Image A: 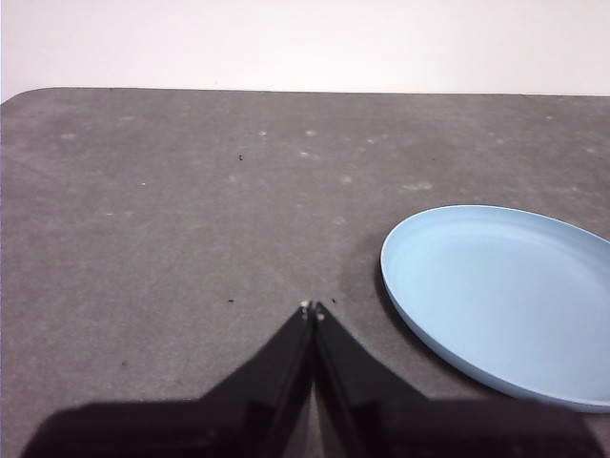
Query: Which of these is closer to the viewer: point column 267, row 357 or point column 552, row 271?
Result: Point column 267, row 357
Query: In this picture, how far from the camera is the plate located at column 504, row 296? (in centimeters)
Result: 31.8 cm
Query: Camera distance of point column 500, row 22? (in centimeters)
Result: 73.3 cm
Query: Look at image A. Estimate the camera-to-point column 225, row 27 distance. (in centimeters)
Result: 69.0 cm
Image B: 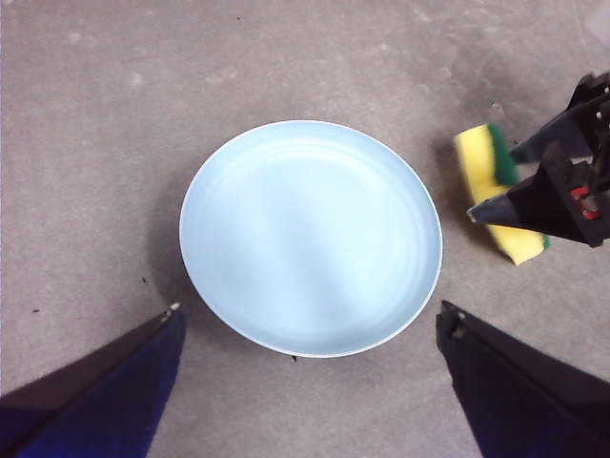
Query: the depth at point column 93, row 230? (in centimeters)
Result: 33.6 cm
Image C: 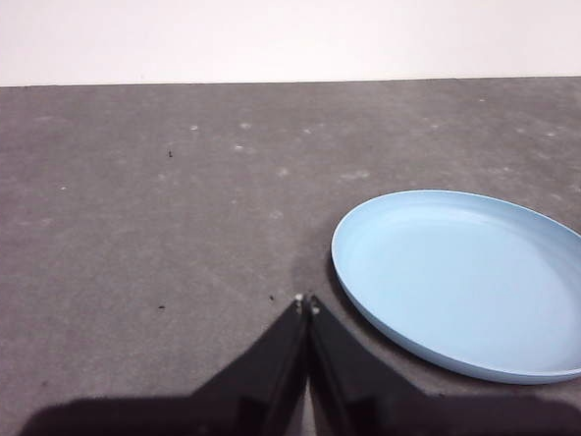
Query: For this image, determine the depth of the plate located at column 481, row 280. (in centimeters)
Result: 32.7 cm
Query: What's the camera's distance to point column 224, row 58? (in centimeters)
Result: 73.5 cm
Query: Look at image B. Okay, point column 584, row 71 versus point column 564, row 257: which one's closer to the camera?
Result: Point column 564, row 257
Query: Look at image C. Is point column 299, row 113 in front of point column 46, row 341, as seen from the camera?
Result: No
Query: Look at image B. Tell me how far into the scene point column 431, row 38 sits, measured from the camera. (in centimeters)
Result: 48.7 cm
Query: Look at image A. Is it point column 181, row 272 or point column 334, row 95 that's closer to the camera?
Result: Point column 181, row 272
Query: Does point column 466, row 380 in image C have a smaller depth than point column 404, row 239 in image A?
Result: Yes
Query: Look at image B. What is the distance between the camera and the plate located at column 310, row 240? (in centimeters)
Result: 35.0 cm
